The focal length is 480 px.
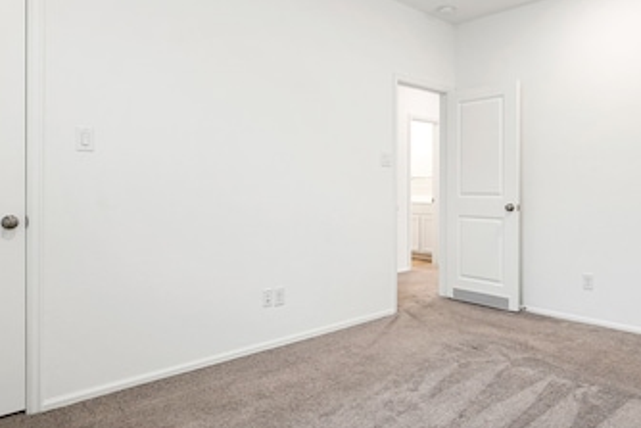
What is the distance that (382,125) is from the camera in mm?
4070

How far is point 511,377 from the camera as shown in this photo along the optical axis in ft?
9.09

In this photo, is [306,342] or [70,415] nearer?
[70,415]

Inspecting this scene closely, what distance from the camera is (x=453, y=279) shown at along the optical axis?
15.5 ft

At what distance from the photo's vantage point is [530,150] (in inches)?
163

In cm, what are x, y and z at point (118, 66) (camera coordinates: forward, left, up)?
(271, 109, 82)

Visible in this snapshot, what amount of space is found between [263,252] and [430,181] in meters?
4.90

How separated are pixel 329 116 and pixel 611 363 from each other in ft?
8.52

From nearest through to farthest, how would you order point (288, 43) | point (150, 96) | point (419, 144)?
point (150, 96)
point (288, 43)
point (419, 144)

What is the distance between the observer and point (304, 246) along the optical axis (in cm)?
359

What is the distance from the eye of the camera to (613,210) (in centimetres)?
362

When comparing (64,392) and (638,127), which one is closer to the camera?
(64,392)

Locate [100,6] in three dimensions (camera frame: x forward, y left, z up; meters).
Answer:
(2.65, 1.16, 1.12)

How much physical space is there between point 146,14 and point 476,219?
325cm

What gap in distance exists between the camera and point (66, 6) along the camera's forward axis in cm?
255

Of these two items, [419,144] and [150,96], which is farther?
[419,144]

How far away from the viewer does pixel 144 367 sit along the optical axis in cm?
289

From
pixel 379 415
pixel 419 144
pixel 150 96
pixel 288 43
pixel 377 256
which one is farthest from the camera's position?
pixel 419 144

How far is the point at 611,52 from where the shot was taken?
3.56 meters

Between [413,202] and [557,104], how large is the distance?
379 cm

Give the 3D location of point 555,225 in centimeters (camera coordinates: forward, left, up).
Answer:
(399, -208, -10)

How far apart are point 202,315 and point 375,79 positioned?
2333 millimetres

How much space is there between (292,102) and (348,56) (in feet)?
2.36
